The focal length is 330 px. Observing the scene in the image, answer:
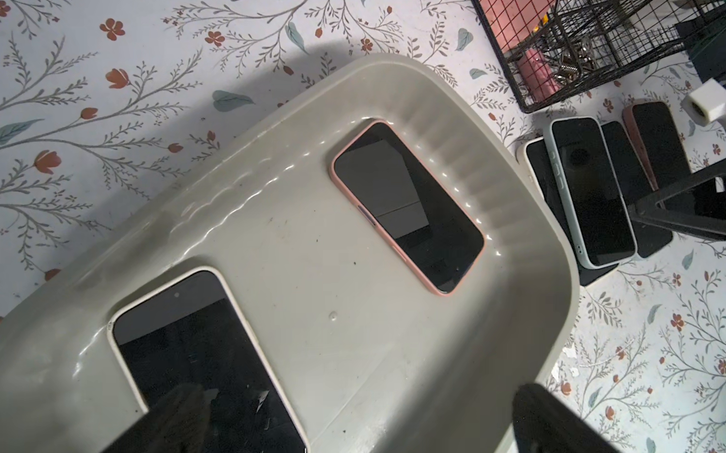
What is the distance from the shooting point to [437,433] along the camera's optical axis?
24.9 centimetres

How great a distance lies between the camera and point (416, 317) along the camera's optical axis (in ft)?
0.928

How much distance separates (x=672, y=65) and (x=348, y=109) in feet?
1.642

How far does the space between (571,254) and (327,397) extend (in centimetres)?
21.8

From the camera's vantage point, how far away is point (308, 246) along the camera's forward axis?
264 mm

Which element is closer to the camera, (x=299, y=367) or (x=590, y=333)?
(x=299, y=367)

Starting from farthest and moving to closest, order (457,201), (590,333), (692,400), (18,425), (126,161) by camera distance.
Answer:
(692,400)
(590,333)
(457,201)
(126,161)
(18,425)

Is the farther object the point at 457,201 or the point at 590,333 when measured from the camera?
the point at 590,333

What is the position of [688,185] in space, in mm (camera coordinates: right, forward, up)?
(283, 295, 34)

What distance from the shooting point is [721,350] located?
39.8 cm

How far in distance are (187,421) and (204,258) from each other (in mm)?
169

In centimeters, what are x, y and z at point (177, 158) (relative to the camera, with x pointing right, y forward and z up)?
(-14.3, 24.8, 4.9)

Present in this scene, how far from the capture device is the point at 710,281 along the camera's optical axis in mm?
414

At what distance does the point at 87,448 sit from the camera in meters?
0.197

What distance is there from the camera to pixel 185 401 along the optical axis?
3.44 inches

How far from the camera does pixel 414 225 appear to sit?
0.953 feet

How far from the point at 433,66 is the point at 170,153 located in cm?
26.0

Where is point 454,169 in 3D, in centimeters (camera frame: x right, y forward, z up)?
(8.4, 30.7, 5.0)

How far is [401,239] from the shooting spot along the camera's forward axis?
28.4 centimetres

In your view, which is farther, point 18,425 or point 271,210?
point 271,210

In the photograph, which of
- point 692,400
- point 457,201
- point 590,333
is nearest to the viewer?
point 457,201

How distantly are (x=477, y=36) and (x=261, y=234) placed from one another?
0.310m

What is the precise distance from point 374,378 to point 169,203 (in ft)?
0.618
